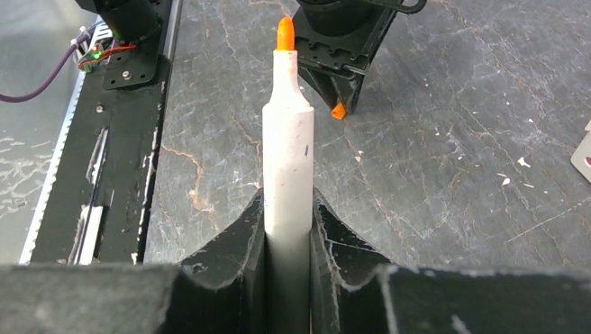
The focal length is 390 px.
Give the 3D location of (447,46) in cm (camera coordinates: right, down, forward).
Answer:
(16.5, -13.1, 41.7)

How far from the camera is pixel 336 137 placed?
387mm

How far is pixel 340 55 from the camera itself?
0.309 metres

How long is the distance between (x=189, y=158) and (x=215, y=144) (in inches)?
1.22

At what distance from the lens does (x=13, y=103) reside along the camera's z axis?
50.2 centimetres

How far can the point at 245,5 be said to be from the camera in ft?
1.690

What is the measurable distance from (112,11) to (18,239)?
0.274 meters

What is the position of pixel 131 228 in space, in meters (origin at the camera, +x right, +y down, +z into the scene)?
(-0.160, 0.060, 0.381)

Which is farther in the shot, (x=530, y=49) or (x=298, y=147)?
(x=530, y=49)

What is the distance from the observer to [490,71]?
391 mm

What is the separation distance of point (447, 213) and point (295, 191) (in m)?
0.267

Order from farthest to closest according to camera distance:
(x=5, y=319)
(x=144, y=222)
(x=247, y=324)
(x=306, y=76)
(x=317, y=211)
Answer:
(x=144, y=222)
(x=306, y=76)
(x=317, y=211)
(x=247, y=324)
(x=5, y=319)

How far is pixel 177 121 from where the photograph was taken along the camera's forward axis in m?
0.436

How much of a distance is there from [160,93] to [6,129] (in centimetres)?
20.5

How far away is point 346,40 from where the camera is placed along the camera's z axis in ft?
1.003

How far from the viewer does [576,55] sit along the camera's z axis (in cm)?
38.1

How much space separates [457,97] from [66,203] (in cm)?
41.4

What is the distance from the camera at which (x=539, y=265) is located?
0.297m

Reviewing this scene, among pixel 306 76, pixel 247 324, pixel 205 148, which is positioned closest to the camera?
pixel 247 324

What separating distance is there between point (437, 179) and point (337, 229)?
0.271 meters

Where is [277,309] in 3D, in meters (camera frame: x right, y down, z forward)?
(-0.005, 0.037, 0.104)

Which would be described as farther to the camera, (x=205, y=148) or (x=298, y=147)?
(x=205, y=148)
